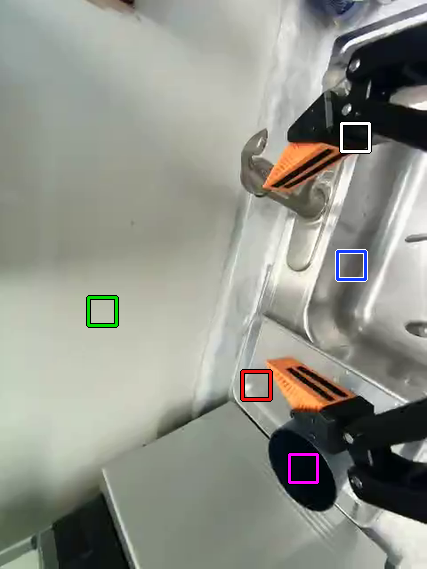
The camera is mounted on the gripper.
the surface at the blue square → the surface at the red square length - 35.8 cm
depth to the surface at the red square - 51.8 cm
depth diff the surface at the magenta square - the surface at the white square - 17.3 cm
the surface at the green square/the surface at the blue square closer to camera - The surface at the green square
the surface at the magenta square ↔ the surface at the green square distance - 36.3 cm
